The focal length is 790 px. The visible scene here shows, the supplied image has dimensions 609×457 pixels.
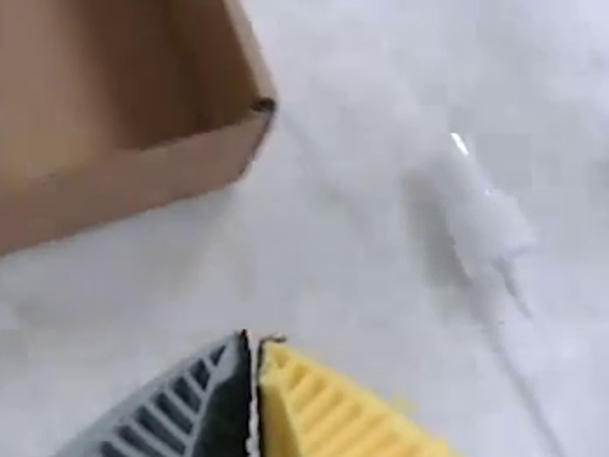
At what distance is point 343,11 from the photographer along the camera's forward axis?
0.939ft

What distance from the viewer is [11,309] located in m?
0.242

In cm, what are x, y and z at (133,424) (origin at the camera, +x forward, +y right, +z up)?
(10.4, -2.2, -2.5)

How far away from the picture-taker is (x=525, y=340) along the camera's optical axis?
258mm

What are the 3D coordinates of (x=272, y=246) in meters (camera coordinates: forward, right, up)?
(0.258, -0.011, -0.006)

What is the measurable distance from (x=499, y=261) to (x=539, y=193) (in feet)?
0.103

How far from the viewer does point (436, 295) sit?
25.9cm

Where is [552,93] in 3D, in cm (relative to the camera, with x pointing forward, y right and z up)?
(28.9, 9.1, 5.0)

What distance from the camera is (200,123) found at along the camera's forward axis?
0.890 ft

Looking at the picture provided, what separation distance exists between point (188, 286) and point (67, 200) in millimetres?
49

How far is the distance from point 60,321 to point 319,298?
0.262 feet

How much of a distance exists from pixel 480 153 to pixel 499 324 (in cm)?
6.0

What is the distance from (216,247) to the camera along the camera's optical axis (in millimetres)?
255

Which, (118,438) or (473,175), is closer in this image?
(118,438)

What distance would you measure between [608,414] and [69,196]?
0.589 feet

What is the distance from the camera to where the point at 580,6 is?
11.95 inches

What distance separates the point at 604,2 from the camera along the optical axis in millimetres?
306

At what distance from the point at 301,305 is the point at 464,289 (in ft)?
0.178

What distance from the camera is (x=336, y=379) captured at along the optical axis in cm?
12.2

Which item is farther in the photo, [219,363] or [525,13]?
[525,13]

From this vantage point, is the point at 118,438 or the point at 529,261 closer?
the point at 118,438
